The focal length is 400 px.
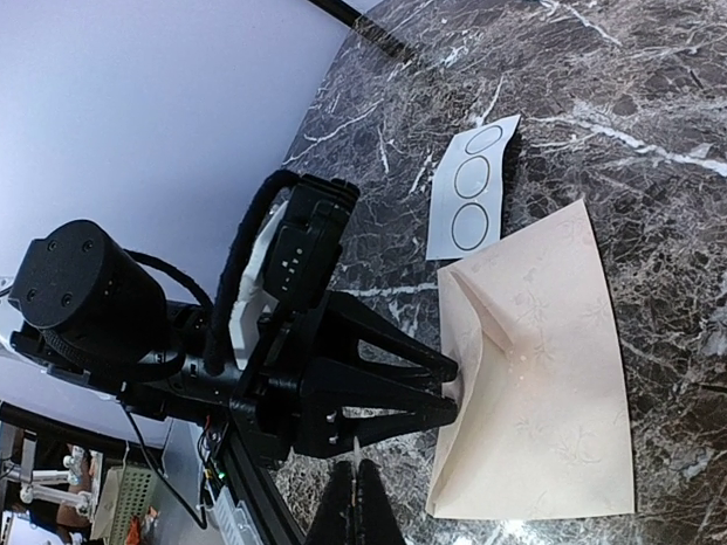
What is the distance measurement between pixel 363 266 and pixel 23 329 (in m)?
0.28

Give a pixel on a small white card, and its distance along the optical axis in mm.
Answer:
(473, 190), 262 mm

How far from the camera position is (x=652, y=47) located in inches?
7.03

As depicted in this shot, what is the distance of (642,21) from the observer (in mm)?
187

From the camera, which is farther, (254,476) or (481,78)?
(254,476)

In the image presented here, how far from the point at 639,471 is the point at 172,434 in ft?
2.54

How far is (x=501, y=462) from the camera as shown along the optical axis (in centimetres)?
18.2

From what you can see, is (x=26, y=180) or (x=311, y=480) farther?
(x=26, y=180)

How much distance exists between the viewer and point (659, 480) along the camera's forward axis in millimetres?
118

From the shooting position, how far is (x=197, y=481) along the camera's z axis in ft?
1.63

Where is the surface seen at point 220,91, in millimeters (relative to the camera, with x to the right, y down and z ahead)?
(-261, -333, 655)

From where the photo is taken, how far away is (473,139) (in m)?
0.28

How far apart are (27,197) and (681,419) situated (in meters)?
0.83

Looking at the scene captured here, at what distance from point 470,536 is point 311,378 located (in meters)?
0.12

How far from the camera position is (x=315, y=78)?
0.73m

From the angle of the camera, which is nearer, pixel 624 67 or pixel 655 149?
pixel 655 149

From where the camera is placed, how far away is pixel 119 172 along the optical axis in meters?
0.59

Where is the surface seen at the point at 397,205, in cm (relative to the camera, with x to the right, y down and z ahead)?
(3.0, -5.9, 34.6)
